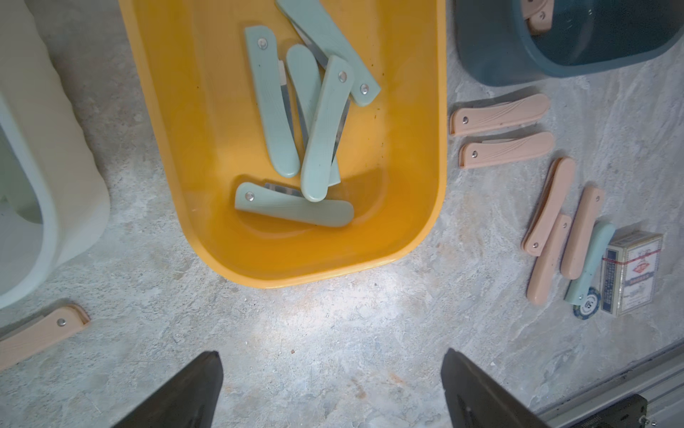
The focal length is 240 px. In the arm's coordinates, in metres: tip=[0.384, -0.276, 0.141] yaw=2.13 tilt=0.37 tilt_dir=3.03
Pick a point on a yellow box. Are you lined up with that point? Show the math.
Yellow box: pixel (186, 36)
Spot straight below the gripper: (300, 258)
Error right in the image: about -0.072 m
Error up in the image: about 0.154 m
Image right, in the arm's axes = (cos(yaw), sin(yaw)) = (cos(2.13), sin(2.13)) = (-0.531, 0.848)
Image up, in the arm's axes = (-sin(yaw), cos(yaw)) = (-0.848, -0.531)
Move = error right * image right + error up * image up = -0.072 * (-0.531, 0.848) + 0.154 * (-0.848, -0.531) = (-0.092, -0.143) m
Goal = tip + move = (0.384, -0.276) + (-0.092, -0.143) = (0.292, -0.419) m
Distance to move = sqrt((-0.092)^2 + (-0.143)^2) = 0.170 m
Lined up (within 0.02 m)? 0.170 >= 0.02, so no
